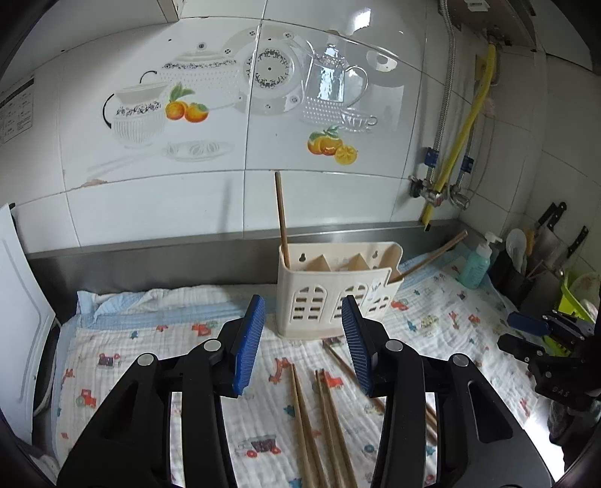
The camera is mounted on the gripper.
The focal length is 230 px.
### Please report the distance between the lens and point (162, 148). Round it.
27 cm

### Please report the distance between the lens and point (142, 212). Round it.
31 cm

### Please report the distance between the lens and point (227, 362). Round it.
7 cm

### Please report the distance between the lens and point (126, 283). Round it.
33 cm

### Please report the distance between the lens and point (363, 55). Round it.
29 cm

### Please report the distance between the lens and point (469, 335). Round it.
36 cm

